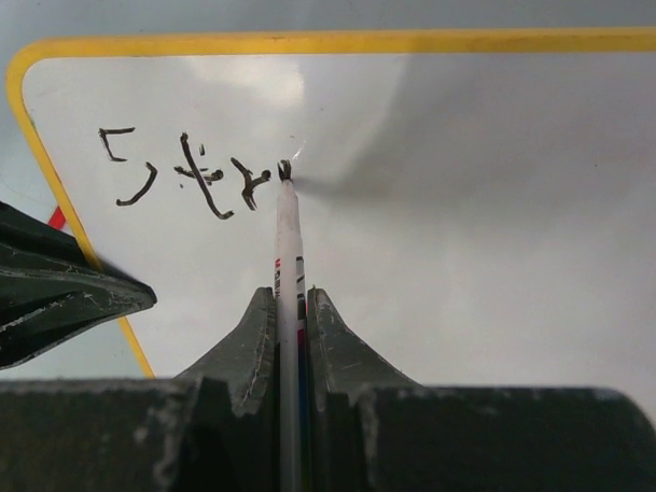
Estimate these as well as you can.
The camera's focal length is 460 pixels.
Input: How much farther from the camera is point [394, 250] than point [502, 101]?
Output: 45 mm
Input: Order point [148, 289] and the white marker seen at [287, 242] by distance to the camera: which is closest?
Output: the white marker seen at [287, 242]
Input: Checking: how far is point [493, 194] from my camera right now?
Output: 177 mm
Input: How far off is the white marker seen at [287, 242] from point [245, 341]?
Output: 56 mm
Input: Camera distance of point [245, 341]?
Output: 96 mm
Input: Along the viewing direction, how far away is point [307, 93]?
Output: 156 mm
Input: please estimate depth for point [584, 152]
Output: 164 mm
